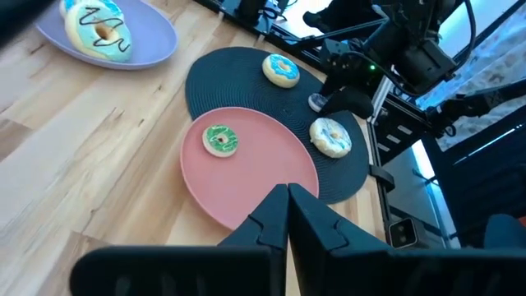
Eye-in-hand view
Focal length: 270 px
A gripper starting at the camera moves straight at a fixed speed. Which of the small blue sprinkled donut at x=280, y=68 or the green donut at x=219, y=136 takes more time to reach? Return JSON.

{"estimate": "the small blue sprinkled donut"}

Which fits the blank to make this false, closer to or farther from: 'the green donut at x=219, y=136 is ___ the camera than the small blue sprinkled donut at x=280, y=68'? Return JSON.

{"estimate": "farther from"}

